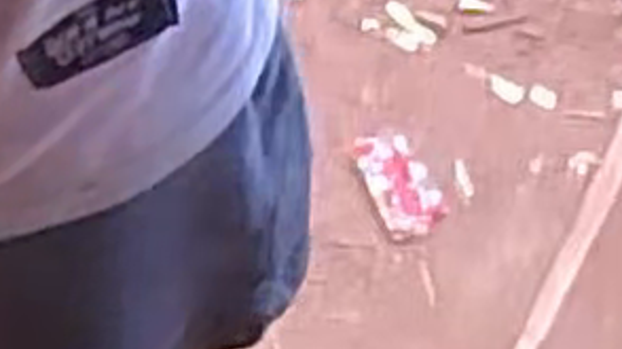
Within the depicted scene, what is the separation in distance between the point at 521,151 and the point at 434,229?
0.134m

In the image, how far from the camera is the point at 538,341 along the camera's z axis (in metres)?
1.479

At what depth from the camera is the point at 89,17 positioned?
0.527m

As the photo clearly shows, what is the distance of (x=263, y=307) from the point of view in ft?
2.489

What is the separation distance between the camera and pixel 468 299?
58.82 inches

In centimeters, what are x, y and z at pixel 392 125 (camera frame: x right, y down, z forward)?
(8.2, -5.0, 156.9)

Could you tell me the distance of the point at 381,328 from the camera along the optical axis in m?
1.462

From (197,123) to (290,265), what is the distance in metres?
0.165

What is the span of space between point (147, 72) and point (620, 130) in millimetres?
1103

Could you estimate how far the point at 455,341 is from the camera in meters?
1.467

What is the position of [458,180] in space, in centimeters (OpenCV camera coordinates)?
(14.6, 0.6, 155.1)

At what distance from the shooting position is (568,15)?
1.652m

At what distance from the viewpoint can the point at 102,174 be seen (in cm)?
60.4

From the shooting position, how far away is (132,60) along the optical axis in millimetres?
553

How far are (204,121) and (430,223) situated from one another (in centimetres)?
91.6

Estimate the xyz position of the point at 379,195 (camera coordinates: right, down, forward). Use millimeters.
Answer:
(67, 21, 1526)

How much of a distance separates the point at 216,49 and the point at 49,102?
3.02 inches
